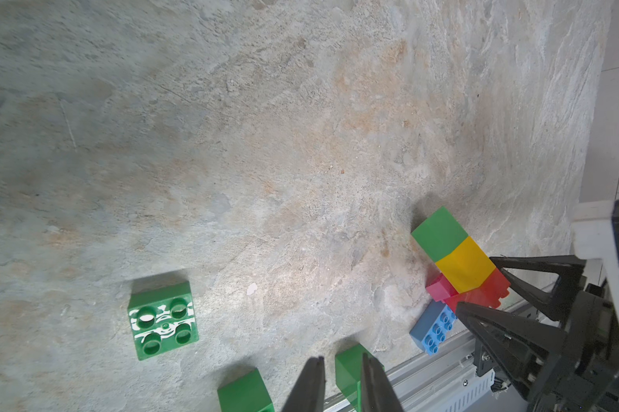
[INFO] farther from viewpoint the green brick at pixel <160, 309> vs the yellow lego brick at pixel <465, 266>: The yellow lego brick
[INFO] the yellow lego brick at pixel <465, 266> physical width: 1.7 inches
